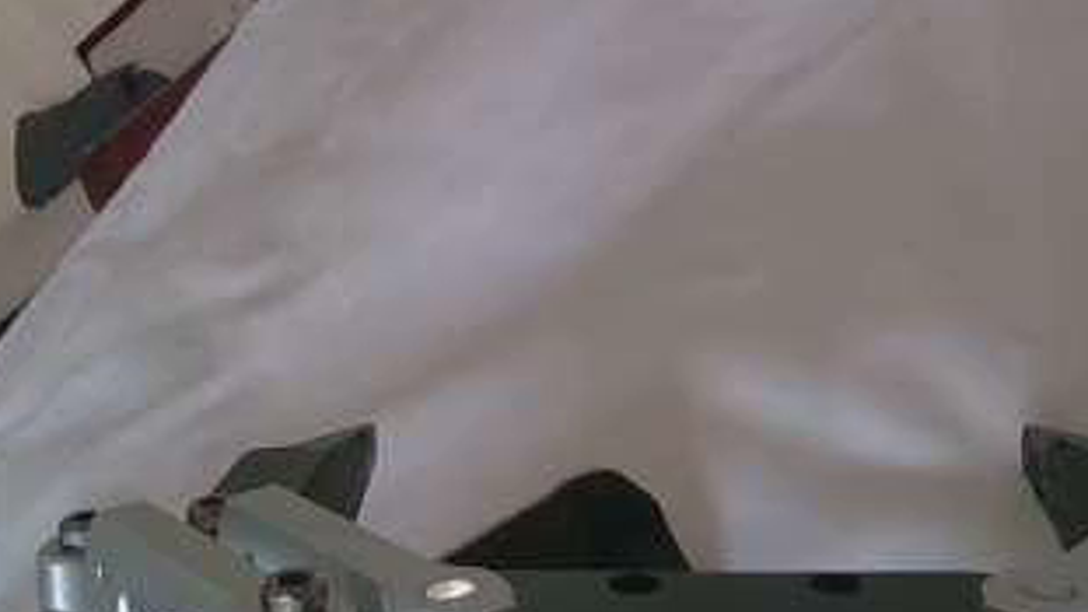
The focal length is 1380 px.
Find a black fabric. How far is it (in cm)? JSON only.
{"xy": [64, 120], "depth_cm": 367.0}
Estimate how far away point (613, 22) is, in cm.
45.5
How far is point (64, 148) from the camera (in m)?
3.62
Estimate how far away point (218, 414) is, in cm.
44.9
